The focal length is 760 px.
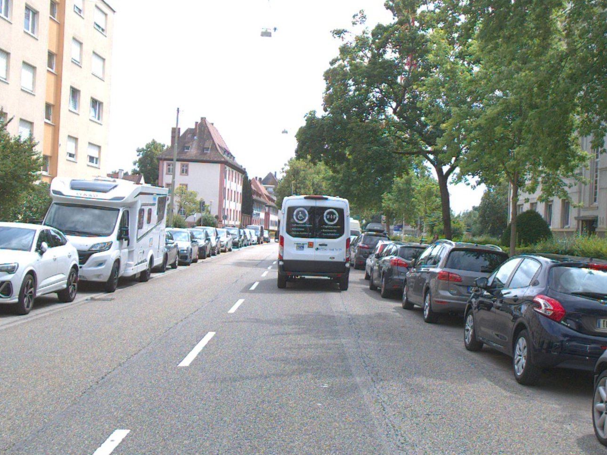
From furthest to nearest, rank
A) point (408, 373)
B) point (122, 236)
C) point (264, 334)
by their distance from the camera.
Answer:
1. point (122, 236)
2. point (264, 334)
3. point (408, 373)

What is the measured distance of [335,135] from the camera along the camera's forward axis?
3985 centimetres

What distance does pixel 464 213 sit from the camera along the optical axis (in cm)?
6873

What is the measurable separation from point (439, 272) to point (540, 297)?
226 inches

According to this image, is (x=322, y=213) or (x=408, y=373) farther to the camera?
(x=322, y=213)

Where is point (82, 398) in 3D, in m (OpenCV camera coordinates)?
(-2.05, 1.51, 7.07)

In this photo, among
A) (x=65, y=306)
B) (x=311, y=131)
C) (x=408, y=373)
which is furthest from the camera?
(x=311, y=131)

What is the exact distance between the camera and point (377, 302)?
1814 centimetres

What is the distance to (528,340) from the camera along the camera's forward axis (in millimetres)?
8746

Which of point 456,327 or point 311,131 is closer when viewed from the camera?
point 456,327

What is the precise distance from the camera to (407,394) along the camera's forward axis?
7.29 metres

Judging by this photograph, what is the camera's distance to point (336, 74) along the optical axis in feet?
122

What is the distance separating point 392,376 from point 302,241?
468 inches

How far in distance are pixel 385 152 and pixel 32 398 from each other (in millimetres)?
29309

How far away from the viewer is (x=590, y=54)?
14421 millimetres

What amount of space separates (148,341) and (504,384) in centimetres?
510

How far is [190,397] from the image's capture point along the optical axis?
7.10 metres

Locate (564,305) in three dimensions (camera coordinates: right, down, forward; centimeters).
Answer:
(291, 82, 838)

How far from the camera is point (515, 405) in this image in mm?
7291

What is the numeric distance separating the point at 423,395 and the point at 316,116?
31.1 meters

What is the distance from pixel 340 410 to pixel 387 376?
68.6 inches

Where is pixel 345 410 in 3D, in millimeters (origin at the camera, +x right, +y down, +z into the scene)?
(378, 1551, 6752)

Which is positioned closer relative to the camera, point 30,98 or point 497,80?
point 497,80
